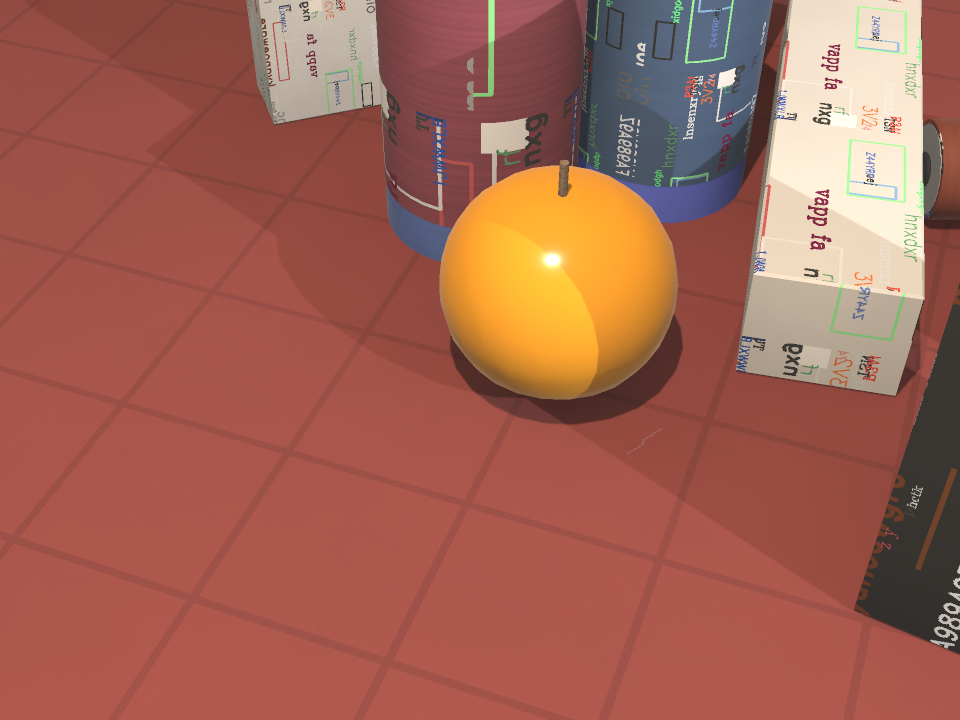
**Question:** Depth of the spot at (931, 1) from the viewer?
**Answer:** 55.6 cm.

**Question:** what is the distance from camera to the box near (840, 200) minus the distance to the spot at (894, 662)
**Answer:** 7.1 cm.

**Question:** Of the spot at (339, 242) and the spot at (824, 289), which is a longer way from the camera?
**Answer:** The spot at (339, 242).

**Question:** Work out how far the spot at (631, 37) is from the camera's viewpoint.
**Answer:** 40.3 cm.

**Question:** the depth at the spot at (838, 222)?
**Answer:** 38.4 cm.

